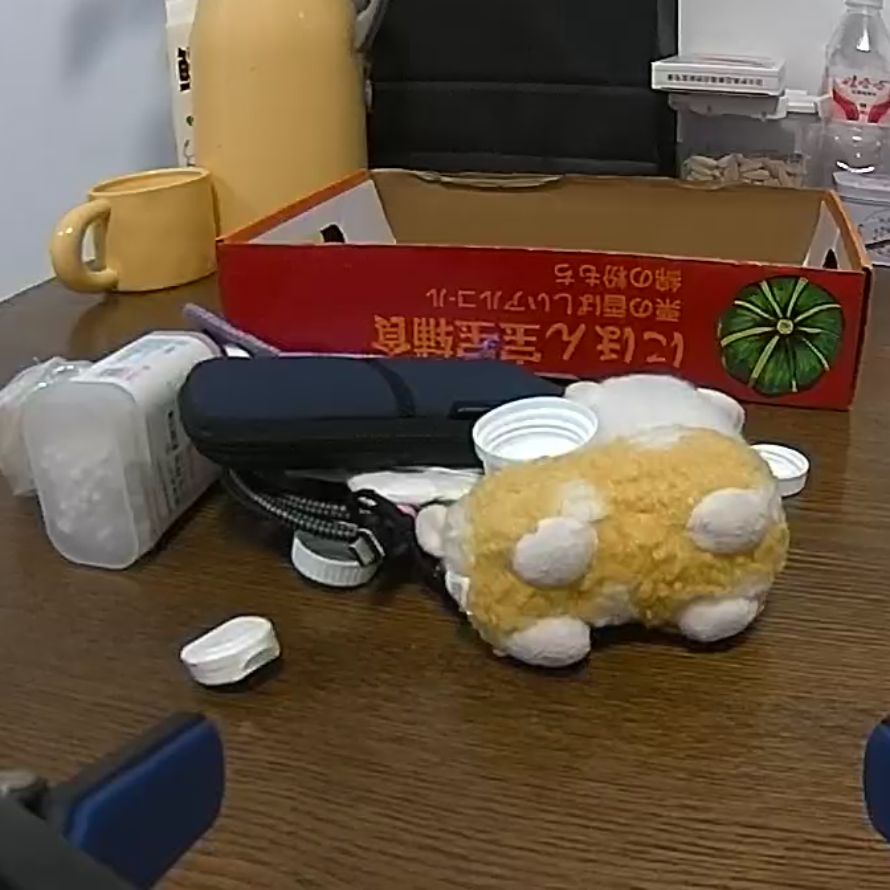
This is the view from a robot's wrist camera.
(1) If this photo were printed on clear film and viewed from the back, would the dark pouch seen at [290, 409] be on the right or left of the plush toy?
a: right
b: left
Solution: a
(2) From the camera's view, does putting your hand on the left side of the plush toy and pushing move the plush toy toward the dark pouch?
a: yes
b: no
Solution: b
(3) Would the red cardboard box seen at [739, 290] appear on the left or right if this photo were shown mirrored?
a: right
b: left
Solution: b
